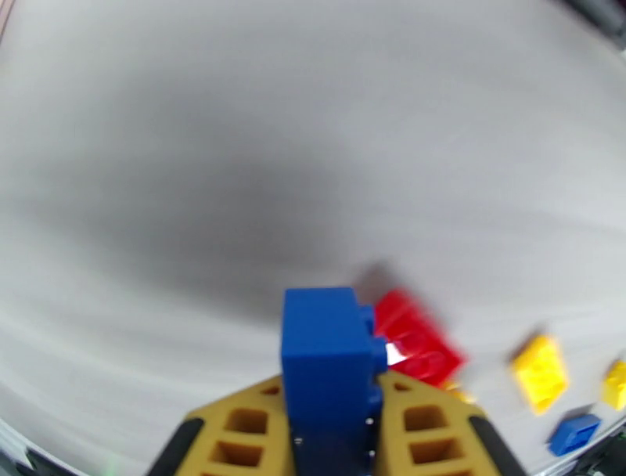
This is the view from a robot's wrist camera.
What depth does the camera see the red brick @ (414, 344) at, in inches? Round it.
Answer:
5 inches
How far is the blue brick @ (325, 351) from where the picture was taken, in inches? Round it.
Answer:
2 inches
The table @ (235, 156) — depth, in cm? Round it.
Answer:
13 centimetres
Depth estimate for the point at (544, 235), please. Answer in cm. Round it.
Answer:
16 centimetres
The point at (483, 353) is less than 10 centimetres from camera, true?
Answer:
no
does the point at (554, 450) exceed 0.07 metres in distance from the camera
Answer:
yes
